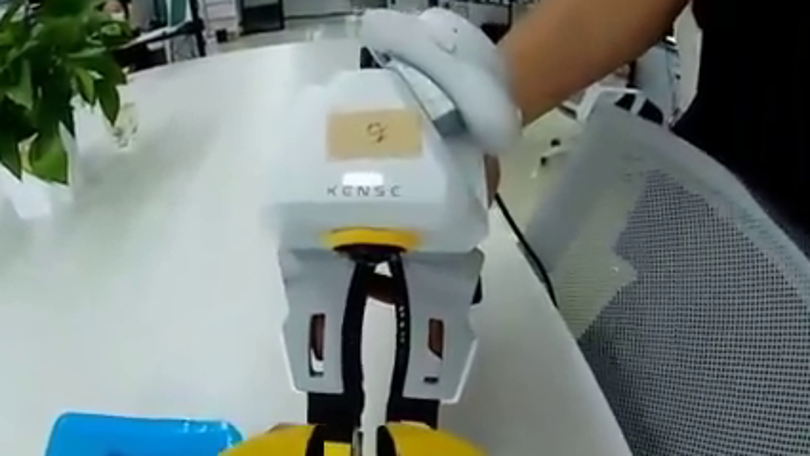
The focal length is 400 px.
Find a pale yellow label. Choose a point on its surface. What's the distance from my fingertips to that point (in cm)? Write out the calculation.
Where the fingertips would meet: pixel (359, 434), depth: about 11.6 cm
Pale yellow label: pixel (374, 132), depth: about 10.4 cm
Forward = object depth - fingertip depth = 10.4 - 11.6 = -1.2 cm
Right of the fingertips: about 0.3 cm
Down from the fingertips: about -8.8 cm
Total distance = sqrt(forward^2 + right^2 + down^2) = sqrt((-1.2)^2 + 0.3^2 + (-8.8)^2) = 8.9 cm
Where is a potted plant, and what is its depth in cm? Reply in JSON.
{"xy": [61, 50], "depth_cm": 36.2}
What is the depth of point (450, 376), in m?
0.155
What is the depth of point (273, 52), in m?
1.374
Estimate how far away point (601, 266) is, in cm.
31.4
